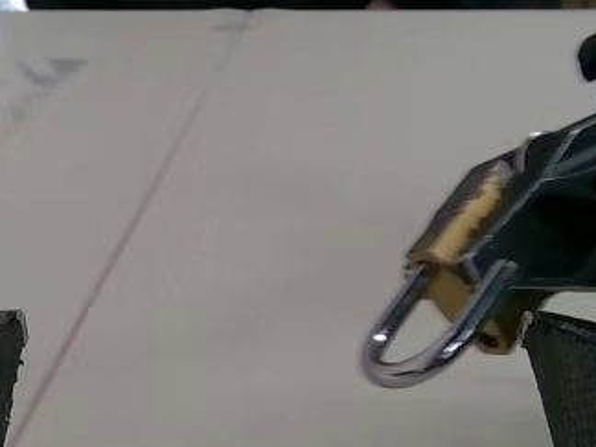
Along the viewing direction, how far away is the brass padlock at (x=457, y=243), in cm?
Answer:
Approximately 11.2 cm
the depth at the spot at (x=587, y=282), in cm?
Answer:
Approximately 11.7 cm
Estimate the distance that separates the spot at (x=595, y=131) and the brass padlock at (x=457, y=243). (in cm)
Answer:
Approximately 3.0 cm
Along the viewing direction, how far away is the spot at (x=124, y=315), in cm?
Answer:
Approximately 32.8 cm
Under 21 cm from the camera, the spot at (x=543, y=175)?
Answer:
Yes
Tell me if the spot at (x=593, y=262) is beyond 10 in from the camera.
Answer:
No
